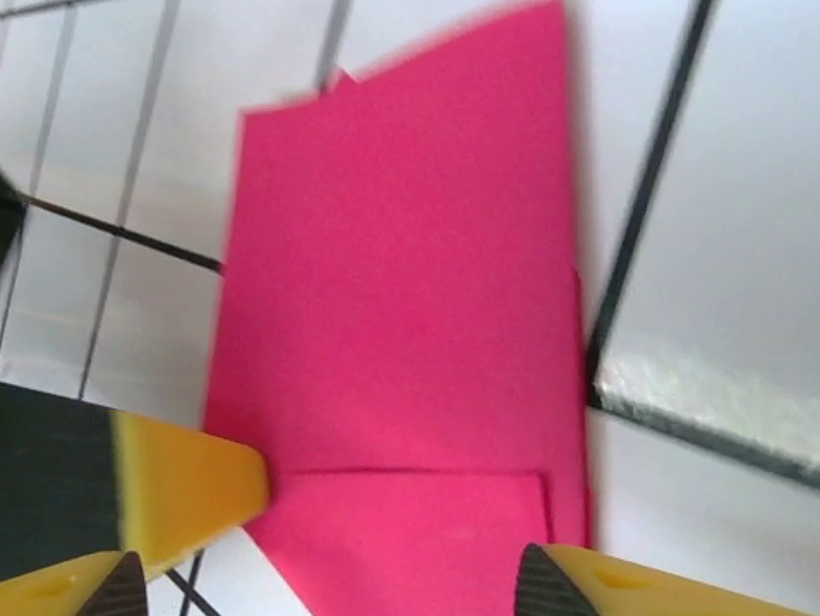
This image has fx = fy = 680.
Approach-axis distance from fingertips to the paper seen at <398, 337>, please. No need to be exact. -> The along-axis distance from the fingertips to the paper seen at <398, 337> works out to 7 cm.
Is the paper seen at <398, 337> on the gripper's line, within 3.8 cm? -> Yep
